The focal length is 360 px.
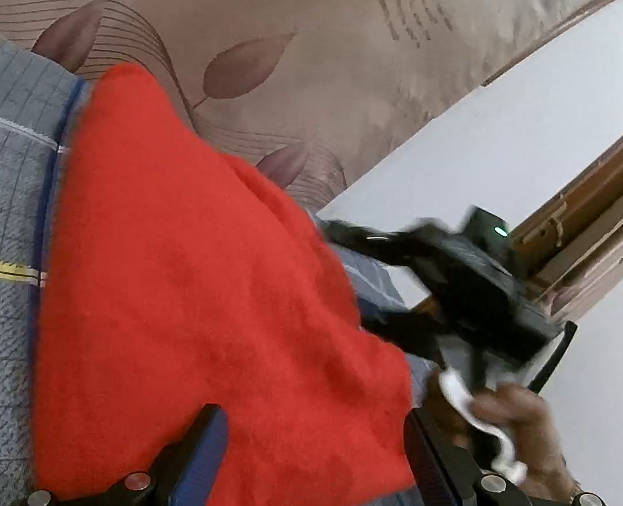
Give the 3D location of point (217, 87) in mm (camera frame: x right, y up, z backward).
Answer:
(-85, 155, -294)

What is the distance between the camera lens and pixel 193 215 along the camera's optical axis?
150 mm

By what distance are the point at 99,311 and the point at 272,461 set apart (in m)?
0.081

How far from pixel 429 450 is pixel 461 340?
0.539ft

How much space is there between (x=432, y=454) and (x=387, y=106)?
39.2 centimetres

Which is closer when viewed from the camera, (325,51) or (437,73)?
(325,51)

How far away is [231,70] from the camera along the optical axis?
28.7 centimetres

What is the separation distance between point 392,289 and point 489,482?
54.3 cm

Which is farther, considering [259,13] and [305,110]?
[305,110]

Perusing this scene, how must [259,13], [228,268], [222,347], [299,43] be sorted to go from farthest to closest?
1. [299,43]
2. [259,13]
3. [228,268]
4. [222,347]

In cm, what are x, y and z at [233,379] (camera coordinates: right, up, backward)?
(-2.9, -4.6, -12.4)

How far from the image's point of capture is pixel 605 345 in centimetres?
104.4

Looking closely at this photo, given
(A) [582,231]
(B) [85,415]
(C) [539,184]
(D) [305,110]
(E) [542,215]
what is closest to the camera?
(B) [85,415]

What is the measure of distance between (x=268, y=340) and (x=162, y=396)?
0.197ft

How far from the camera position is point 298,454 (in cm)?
12.3

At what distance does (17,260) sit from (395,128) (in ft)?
1.368

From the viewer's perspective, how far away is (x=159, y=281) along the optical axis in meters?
0.120

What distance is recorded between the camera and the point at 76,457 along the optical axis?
0.068 meters

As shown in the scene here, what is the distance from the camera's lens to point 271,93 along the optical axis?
323 millimetres

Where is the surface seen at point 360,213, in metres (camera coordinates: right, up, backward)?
(0.072, 0.060, -0.527)

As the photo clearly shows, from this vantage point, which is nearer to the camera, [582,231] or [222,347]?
[222,347]

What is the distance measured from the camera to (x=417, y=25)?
31.8cm

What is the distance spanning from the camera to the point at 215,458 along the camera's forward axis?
0.089 metres
